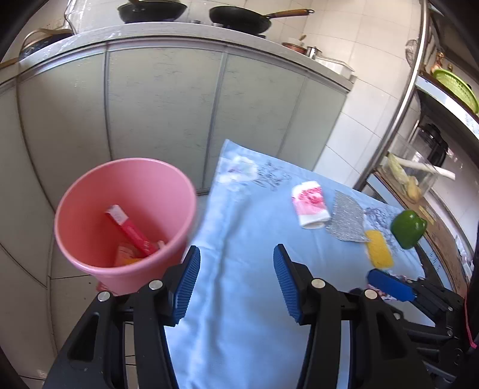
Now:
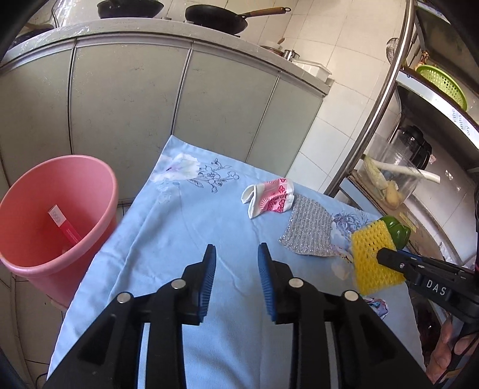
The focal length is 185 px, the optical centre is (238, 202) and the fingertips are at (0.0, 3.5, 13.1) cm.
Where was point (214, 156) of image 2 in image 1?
[266, 158]
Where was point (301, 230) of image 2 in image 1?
[341, 221]
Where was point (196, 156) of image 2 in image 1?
[251, 158]
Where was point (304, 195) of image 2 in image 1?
[341, 192]
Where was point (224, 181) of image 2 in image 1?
[280, 181]
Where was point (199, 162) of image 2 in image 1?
[256, 164]
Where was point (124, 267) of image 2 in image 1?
[219, 256]
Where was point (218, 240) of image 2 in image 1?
[284, 230]
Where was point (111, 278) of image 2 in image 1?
[209, 266]
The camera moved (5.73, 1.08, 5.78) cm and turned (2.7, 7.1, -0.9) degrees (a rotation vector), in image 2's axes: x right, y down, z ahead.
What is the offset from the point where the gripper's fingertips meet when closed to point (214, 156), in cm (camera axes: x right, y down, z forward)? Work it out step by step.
Same point in image 1: (266, 158)
Lens distortion: too large to triangulate
Depth by eye ≈ 32.7 cm
Right of the camera ≈ -4.4 cm
Down from the camera ≈ -8.4 cm
Offset = (right, down, depth) - fingertips = (-4.4, -8.4, 32.7) - (0.0, 3.5, 13.1) = (-4.4, -11.9, 19.6) cm
Between the fingers? no
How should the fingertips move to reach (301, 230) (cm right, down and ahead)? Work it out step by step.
Same point in image 1: (341, 221)
Lens distortion: too large to triangulate
Depth by eye ≈ 25.8 cm
Right of the camera ≈ 9.2 cm
Down from the camera ≈ 4.0 cm
Offset = (right, down, depth) - fingertips = (9.2, 4.0, 25.8) - (0.0, 3.5, 13.1) = (9.2, 0.5, 12.7) cm
Between the fingers? no
